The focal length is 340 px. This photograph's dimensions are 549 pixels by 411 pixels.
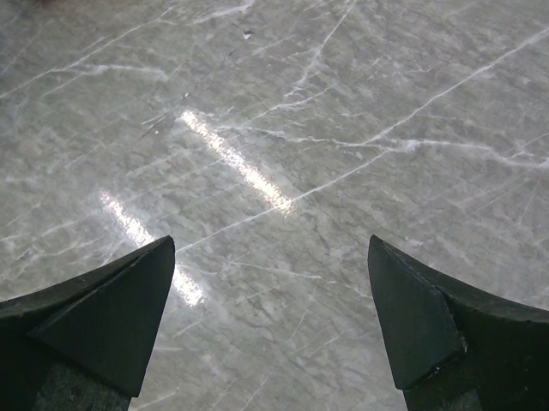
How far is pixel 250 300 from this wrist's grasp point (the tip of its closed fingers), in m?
0.20

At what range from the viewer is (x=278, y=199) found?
1.171 ft

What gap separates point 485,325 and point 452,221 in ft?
0.99

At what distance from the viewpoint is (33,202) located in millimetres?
385

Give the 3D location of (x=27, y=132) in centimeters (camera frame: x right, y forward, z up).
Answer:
(-31.0, 40.7, 8.7)

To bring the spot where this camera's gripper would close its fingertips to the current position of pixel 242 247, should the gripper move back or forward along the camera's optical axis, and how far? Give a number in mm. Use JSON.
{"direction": "forward", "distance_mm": 200}

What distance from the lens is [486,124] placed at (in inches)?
13.90

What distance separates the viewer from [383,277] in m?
0.13

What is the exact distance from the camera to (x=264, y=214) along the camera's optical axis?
13.96 inches

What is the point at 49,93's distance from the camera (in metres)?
0.42

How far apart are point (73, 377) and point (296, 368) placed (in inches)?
10.76

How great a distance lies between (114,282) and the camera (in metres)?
0.10

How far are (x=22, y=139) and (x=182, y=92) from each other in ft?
0.67

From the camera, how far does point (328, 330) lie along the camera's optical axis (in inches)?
12.73

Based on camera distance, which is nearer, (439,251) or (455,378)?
(455,378)

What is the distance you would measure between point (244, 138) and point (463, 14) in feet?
0.95

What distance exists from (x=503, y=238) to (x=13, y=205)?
531 millimetres

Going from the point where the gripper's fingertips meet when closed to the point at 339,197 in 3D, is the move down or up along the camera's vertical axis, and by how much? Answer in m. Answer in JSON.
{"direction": "up", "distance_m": 0.025}

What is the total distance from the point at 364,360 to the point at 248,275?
0.14 m

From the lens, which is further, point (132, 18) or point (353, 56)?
point (132, 18)

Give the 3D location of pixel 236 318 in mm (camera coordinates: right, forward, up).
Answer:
(-44, 334, -113)

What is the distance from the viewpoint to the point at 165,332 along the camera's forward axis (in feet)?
1.11

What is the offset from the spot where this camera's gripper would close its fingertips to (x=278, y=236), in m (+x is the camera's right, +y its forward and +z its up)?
(0.002, 0.199, -0.015)

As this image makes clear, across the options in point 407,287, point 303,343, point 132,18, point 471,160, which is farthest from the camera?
point 132,18

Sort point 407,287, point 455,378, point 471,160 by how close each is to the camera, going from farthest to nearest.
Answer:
point 471,160 > point 407,287 > point 455,378

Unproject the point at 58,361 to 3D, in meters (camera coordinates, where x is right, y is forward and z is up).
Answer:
(-0.049, 0.074, -0.035)

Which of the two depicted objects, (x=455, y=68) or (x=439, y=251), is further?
(x=455, y=68)
